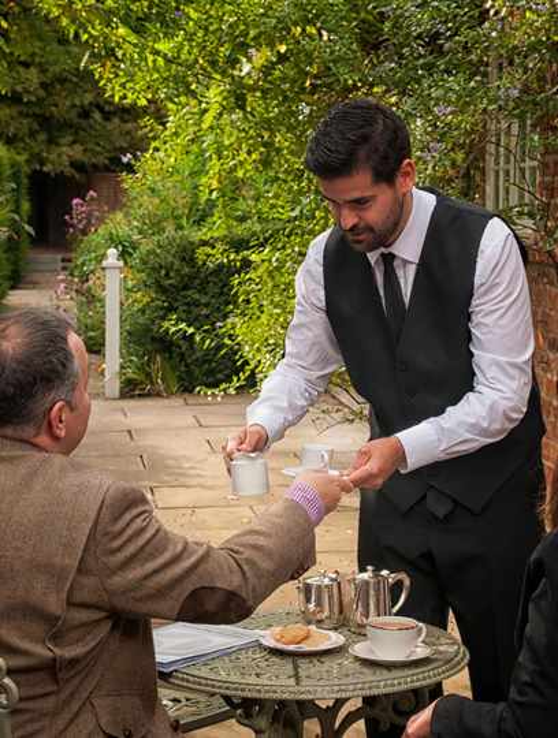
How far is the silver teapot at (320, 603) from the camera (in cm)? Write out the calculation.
Endpoints: (325, 571), (324, 628)
Physical span: about 14.2 cm
Apparent span = sqrt((325 - 324)^2 + (628 - 571)^2) = 57 px
Focal length: about 1570 px
Distance from the camera = focal length * physical span / apparent span = 1570 * 14.2 / 57 = 391.1 cm
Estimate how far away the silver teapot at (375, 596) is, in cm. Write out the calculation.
Endpoints: (363, 571), (363, 632)
Physical span: about 14.9 cm
Apparent span = 632 - 571 = 61 px
Distance from the camera = focal length * physical span / apparent span = 1570 * 14.9 / 61 = 383.5 cm
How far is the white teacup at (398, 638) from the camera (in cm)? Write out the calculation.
Endpoints: (366, 633), (424, 633)
Physical span: about 13.2 cm
Apparent span = 424 - 366 = 58 px
Distance from the camera = focal length * physical span / apparent span = 1570 * 13.2 / 58 = 357.3 cm
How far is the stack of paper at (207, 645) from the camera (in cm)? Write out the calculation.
Endpoints: (156, 665), (261, 631)
Physical span: about 26.9 cm
Apparent span = sqrt((261 - 156)^2 + (665 - 631)^2) = 110 px
Distance from the camera = focal length * physical span / apparent span = 1570 * 26.9 / 110 = 383.9 cm
